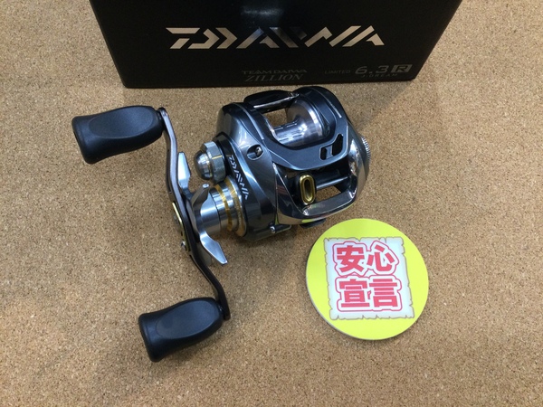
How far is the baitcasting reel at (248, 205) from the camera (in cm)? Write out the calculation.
Endpoints: (88, 163), (319, 86)
Actual size ≈ 11.0 cm
Apparent size = √((319 − 88)² + (163 − 86)²) = 243 px
Focal length ≈ 490 px
Distance from the camera = focal length × actual size / apparent size = 490 × 11.0 / 243 = 22.2 cm
